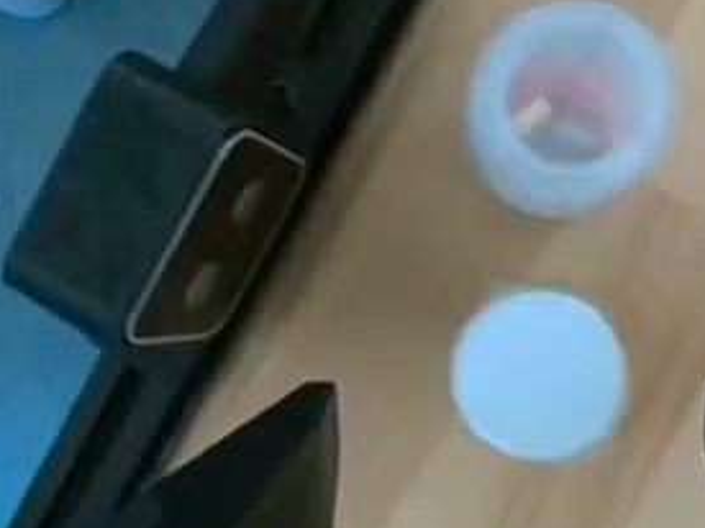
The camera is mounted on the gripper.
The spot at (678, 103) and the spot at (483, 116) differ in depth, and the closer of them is the spot at (483, 116).
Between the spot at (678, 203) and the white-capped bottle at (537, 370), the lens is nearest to the white-capped bottle at (537, 370).
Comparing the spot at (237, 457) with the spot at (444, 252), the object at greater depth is the spot at (444, 252).
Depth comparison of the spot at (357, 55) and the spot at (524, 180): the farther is the spot at (357, 55).
